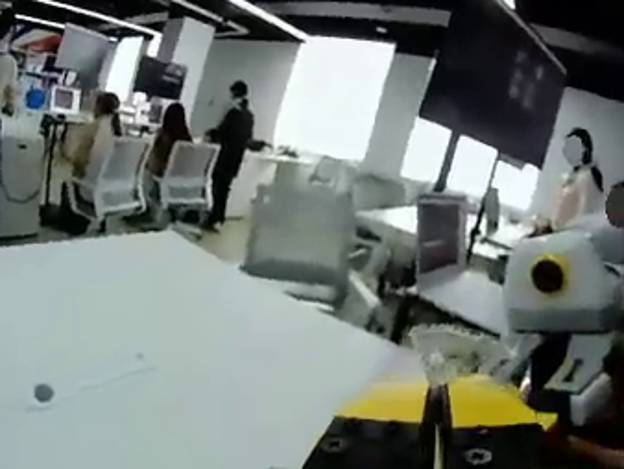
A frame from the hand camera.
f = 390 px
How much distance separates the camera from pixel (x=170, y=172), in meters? 2.846 m
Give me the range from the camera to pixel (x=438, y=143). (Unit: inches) 179.3 in
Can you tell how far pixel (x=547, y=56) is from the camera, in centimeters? 86.4 cm
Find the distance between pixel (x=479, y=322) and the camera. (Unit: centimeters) 81.4 cm
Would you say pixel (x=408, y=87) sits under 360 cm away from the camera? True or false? false
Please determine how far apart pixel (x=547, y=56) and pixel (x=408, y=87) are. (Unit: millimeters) 4145 mm
